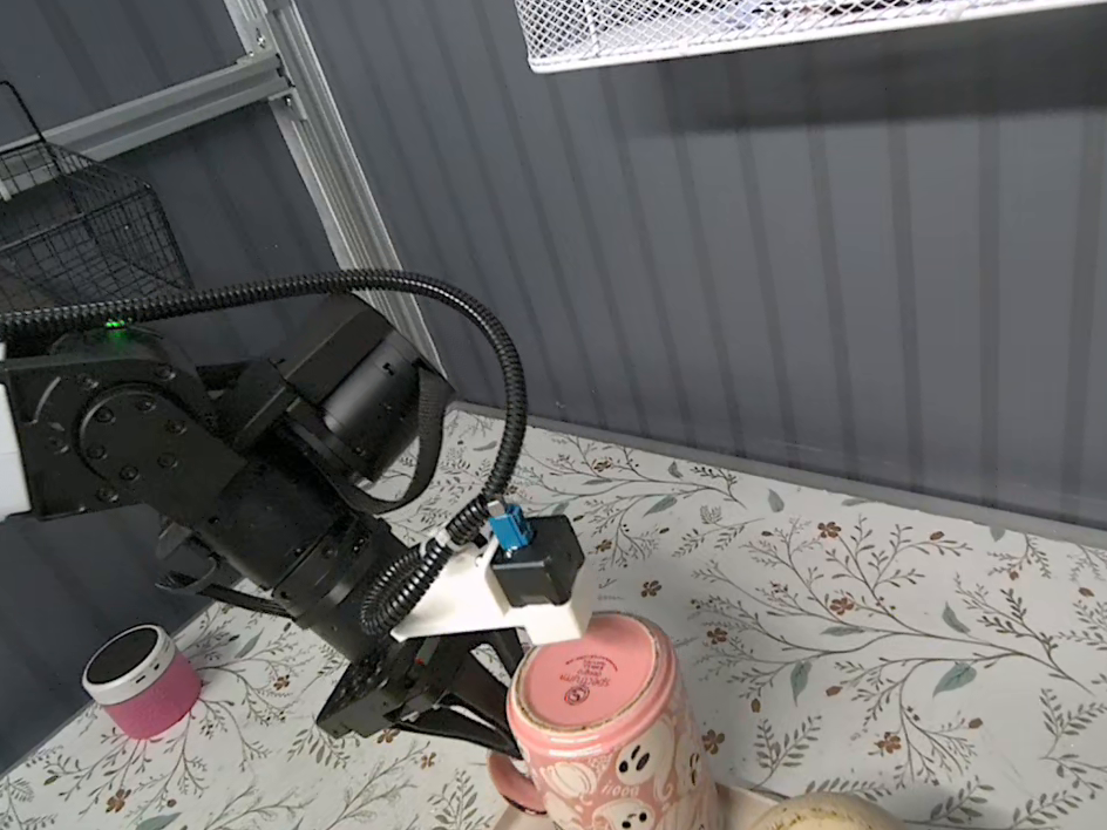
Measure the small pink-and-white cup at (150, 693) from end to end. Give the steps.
Actual span ≈ 8.1 cm
Endpoints: (111, 640), (173, 724)
Apparent span = √((173 − 111)² + (724 − 640)²) = 104 px
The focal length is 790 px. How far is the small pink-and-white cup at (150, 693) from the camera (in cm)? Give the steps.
Distance = focal length × actual span / apparent span = 790 × 8.1 / 104 = 61.5 cm
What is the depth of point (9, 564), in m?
0.67
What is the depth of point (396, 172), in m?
0.81
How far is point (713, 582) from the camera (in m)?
0.60
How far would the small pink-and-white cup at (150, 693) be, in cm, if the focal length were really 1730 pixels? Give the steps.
Distance = focal length × actual span / apparent span = 1730 × 8.1 / 104 = 134.7 cm
